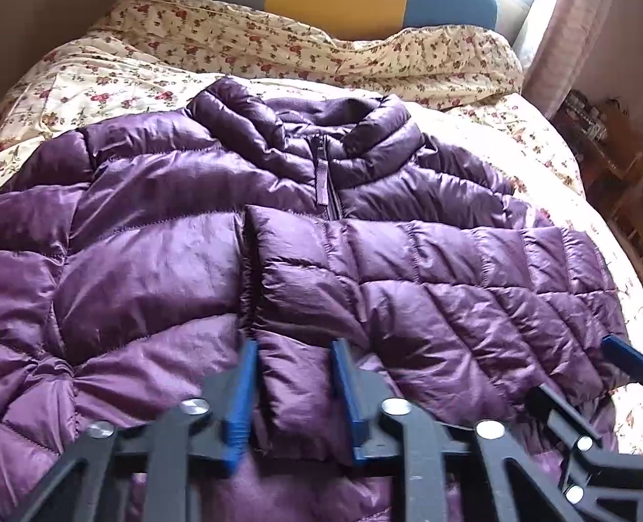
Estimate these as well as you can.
[request] Compute the norm of the vector from point (113, 350) to point (132, 447). Answer in inches. No need to be exact. Number only.
[reply] 3
[request] How much distance separates the camera from point (142, 170)? Answer in inches. No need to be exact. Number only.
[reply] 6
[request] Say whether point (132, 447) is located less than 1 inch from the camera that shot this.
[reply] no
